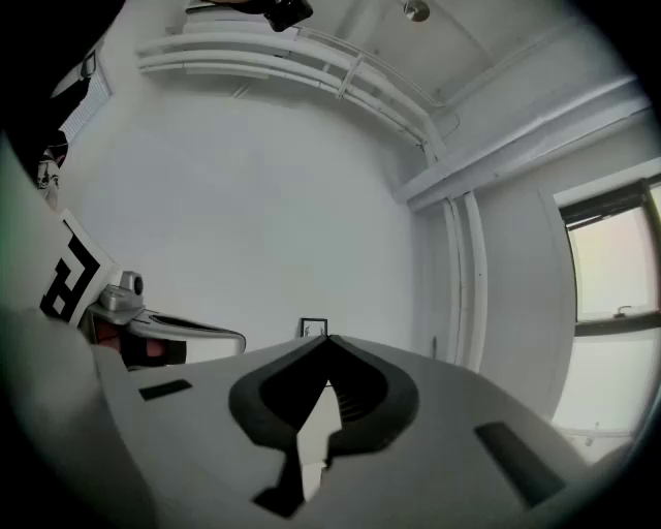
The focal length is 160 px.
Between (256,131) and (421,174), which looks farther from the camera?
(421,174)

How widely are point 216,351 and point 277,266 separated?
29.86 inches

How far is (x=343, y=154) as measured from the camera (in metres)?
1.140

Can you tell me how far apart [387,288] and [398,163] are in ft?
4.374

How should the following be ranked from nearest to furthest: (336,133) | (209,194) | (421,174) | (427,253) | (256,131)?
(209,194)
(256,131)
(421,174)
(336,133)
(427,253)

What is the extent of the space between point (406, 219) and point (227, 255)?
1394mm

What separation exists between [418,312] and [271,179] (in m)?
1.501

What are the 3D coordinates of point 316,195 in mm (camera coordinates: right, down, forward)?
(-99, -434, 977)

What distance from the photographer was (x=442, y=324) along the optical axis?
1170 mm

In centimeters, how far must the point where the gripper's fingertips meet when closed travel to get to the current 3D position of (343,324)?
87.2

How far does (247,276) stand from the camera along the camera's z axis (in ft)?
2.431

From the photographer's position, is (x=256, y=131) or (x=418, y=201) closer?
(x=256, y=131)

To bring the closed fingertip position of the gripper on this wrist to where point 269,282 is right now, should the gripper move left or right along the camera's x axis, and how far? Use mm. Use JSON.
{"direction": "left", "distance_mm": 322}

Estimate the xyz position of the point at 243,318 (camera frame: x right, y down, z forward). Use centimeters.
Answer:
(-44.5, 28.7, 69.8)

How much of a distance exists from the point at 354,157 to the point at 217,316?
4.908 feet

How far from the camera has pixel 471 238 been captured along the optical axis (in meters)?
0.904

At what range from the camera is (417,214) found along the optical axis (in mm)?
1403

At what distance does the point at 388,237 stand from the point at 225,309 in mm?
1179

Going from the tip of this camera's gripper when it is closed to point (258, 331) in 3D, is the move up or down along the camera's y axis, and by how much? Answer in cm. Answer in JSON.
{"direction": "down", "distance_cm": 30.2}

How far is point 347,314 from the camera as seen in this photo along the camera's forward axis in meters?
0.930

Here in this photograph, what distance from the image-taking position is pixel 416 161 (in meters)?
1.543

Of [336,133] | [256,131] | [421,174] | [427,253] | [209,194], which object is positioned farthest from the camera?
[427,253]

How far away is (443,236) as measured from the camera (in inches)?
50.77

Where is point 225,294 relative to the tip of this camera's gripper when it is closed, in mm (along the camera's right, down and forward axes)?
(-521, 113, 575)

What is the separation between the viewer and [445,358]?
105.5 centimetres

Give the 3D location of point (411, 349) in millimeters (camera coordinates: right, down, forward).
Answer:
(660, 728, 1107)

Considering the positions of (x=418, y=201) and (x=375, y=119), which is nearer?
(x=418, y=201)
